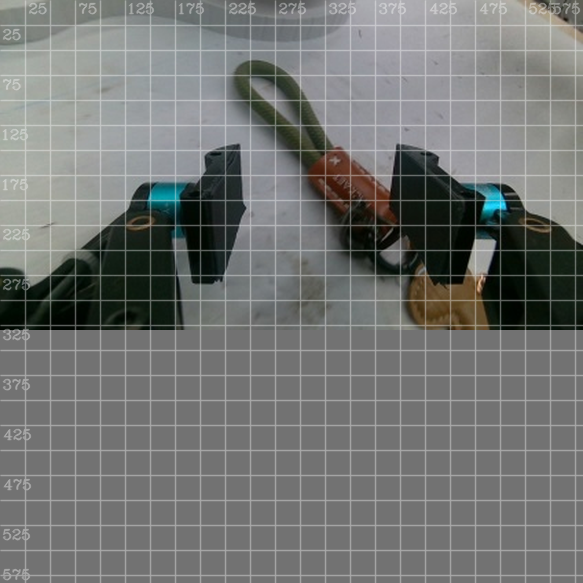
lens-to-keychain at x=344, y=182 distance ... 12 centimeters
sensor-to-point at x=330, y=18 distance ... 19 centimeters
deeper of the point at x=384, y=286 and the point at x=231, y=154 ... The point at x=384, y=286
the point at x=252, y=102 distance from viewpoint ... 14 centimeters
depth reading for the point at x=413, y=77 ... 20 centimeters
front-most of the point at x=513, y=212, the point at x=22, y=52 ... The point at x=513, y=212
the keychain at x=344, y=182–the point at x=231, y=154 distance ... 5 centimeters
